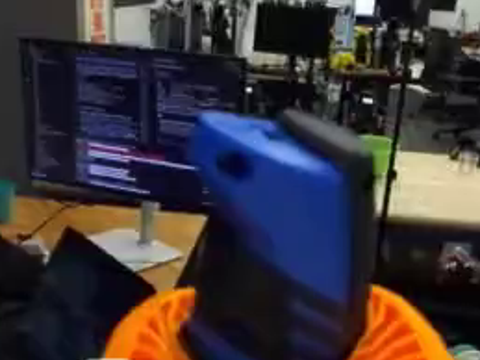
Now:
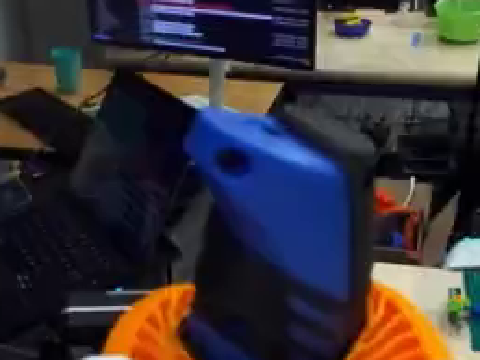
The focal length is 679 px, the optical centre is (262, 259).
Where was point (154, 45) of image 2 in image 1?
[89, 185]
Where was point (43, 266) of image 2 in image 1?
out of view
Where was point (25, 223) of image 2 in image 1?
out of view
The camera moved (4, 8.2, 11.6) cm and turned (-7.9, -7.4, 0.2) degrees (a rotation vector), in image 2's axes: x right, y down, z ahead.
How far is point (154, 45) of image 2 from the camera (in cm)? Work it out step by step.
Same point in image 1: (89, 185)
Lens distortion: small
Corrected for the turn = (89, 185) rotated by (7.9, 7.4, -0.2) degrees = (177, 92)
Disparity in y = 92 - 45 = 47 px
Pixels from centre = 92 - 259 = -167 px
Depth = (focal length * move down - pixels from centre * move ahead) / disparity = (679 * 8.2 - (-167) * 11.6) / 47 = (5567.8 - (-1937.2)) / 47 = 7505 / 47 = 159.7 cm
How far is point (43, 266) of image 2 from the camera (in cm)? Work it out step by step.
Same point in image 1: out of view, so can't triangulate
Estimated depth ~ 90.3 cm
